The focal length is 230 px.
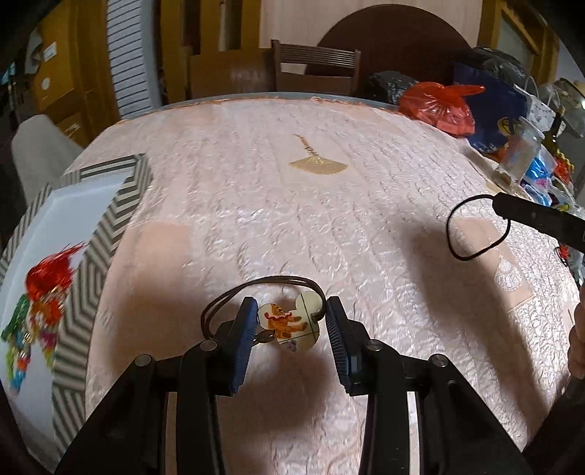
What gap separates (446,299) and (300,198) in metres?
0.166

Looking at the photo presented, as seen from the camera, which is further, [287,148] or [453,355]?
[287,148]

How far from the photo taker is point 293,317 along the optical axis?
0.379 ft

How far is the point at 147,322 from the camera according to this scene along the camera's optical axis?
0.127 m

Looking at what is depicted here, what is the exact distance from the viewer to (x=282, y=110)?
39.0 cm

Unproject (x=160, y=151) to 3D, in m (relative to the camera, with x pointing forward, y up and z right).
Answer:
(0.274, 0.141, -0.199)

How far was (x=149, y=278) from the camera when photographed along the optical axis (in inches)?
5.84

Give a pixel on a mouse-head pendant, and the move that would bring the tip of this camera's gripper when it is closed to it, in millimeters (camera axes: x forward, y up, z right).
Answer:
(289, 325), offset (-17, -7, -2)

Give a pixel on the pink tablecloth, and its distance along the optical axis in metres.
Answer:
(293, 204), 0.212 metres

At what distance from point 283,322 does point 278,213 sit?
112mm

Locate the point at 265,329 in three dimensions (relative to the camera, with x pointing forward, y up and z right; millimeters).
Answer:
(113, -44, -14)

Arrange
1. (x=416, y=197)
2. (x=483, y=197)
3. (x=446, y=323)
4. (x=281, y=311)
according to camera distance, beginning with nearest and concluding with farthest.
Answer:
(x=281, y=311) < (x=446, y=323) < (x=416, y=197) < (x=483, y=197)

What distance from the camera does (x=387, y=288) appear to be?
160 mm

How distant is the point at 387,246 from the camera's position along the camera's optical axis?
18.7 centimetres

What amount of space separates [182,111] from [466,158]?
0.650m

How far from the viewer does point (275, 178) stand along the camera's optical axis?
237 mm

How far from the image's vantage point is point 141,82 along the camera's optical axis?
2.069ft

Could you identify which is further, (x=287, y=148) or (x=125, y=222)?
(x=287, y=148)

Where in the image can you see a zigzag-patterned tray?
[106, 219]

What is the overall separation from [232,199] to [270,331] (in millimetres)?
140
